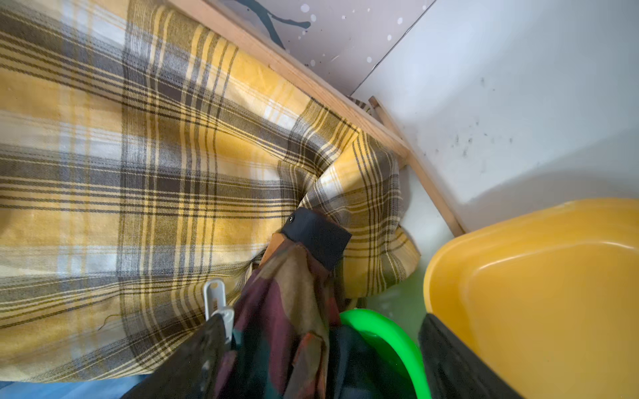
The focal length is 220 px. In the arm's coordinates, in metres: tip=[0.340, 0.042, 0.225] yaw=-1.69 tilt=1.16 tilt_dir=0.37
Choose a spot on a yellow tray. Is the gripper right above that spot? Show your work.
Yellow tray: at (531, 286)
Spot straight below the gripper: (476, 324)
Offset right in the picture ≈ 0.051 m
Offset up in the picture ≈ 0.029 m
Picture right, in the arm's axes = (cos(yaw), sin(yaw)) = (cos(-1.69), sin(-1.69)) = (-0.119, -0.993)
Picture up, in the arm's axes = (-sin(yaw), cos(yaw)) = (0.993, -0.119)
Move = offset right · picture right + offset up · picture up = 0.051 · (-0.119, -0.993) + 0.029 · (0.993, -0.119) = (0.023, -0.054) m
New position = tip + move = (0.340, 0.042) + (0.023, -0.054) = (0.363, -0.012) m
Distance to move = √(0.023² + (-0.054)²) = 0.059 m
Lined up (within 0.02 m)? 0.059 ≥ 0.02, so no
